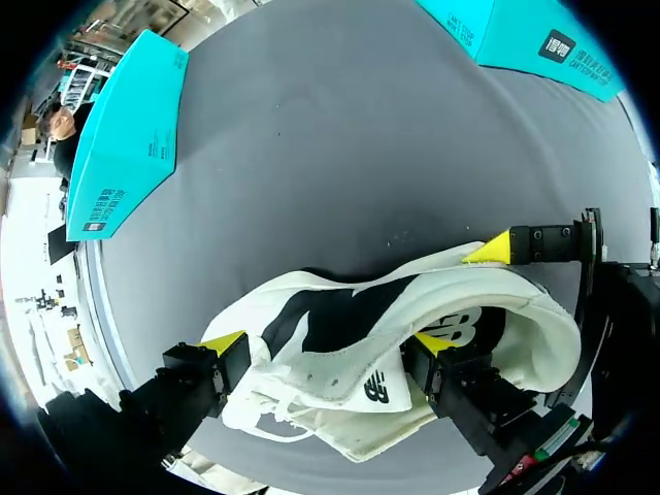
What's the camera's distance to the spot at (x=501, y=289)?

approximately 8.0 cm

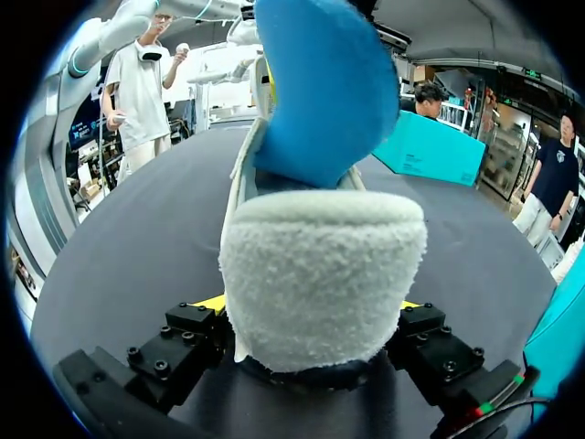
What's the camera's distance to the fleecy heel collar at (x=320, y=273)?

approximately 4.6 cm

